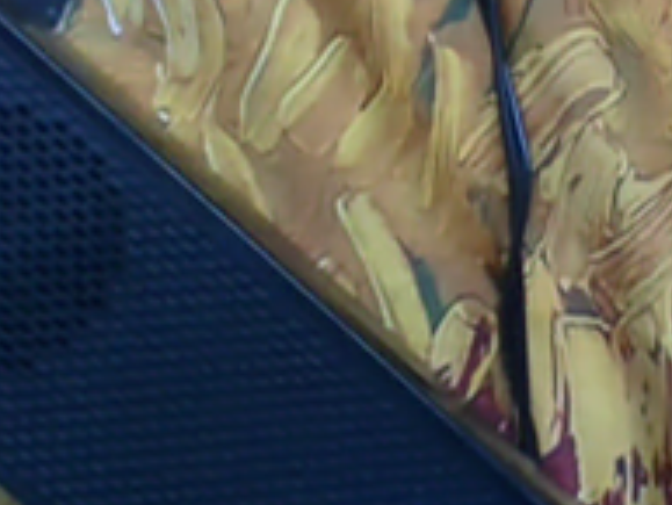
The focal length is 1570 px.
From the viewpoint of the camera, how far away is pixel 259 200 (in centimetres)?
32.1

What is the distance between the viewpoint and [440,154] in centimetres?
32.0

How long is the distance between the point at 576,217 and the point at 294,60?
65mm

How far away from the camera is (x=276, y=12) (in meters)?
0.320

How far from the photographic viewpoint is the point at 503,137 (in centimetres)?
31.9

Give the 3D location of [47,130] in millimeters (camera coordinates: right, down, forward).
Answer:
(-48, -20, 272)

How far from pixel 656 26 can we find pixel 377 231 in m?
0.071

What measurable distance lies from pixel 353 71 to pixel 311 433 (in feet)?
0.275

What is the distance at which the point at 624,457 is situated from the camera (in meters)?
0.321

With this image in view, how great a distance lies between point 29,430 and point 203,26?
91 mm

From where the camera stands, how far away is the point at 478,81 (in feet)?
1.048

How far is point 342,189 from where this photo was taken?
32.0cm

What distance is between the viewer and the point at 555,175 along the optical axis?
1.047 feet

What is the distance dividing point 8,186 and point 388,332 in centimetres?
7.4

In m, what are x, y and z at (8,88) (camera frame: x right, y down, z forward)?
(-0.054, -0.027, 0.272)

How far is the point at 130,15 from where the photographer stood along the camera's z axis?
32.1 centimetres

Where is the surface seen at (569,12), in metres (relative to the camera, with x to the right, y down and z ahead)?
(0.047, -0.049, 0.318)
